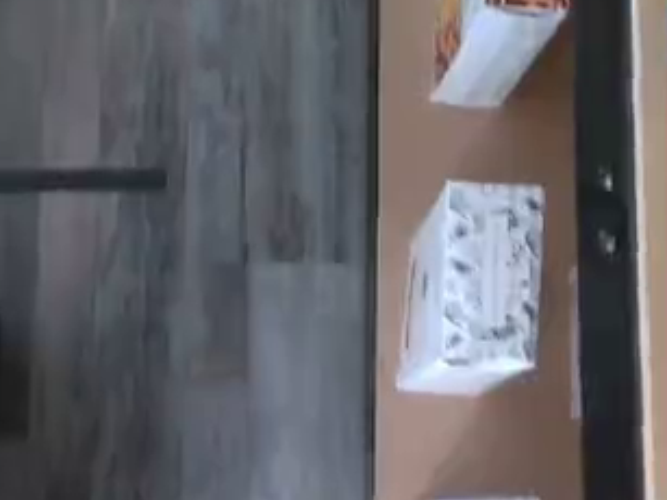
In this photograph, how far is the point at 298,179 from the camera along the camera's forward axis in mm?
1127

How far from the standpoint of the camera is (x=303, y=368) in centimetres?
108.8

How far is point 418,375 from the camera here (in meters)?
0.928

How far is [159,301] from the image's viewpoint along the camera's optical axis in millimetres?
1090

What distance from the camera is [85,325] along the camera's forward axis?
3.543 ft

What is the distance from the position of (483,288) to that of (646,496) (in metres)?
0.490

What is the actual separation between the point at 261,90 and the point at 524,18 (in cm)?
31.2

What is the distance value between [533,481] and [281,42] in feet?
1.443

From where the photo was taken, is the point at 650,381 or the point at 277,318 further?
the point at 277,318

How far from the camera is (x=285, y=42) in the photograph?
115.7 cm

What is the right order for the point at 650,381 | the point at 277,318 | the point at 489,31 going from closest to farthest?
the point at 650,381
the point at 489,31
the point at 277,318

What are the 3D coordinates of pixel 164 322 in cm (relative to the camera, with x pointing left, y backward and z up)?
(14.0, -108.6, -6.0)

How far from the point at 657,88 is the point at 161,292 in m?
0.754

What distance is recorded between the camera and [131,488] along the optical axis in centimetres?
105.2

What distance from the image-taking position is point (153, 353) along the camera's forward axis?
107.9 cm

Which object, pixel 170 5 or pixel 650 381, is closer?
pixel 650 381

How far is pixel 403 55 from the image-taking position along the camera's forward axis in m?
1.085

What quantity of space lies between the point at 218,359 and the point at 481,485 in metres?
0.242

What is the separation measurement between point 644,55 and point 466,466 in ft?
2.161

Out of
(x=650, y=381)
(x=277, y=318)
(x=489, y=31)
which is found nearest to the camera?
(x=650, y=381)

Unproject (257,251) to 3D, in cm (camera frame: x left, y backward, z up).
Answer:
(6.4, -110.8, -0.1)

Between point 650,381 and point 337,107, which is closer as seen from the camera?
point 650,381

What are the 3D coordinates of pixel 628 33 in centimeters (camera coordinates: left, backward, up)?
(-9.0, -39.7, 6.6)
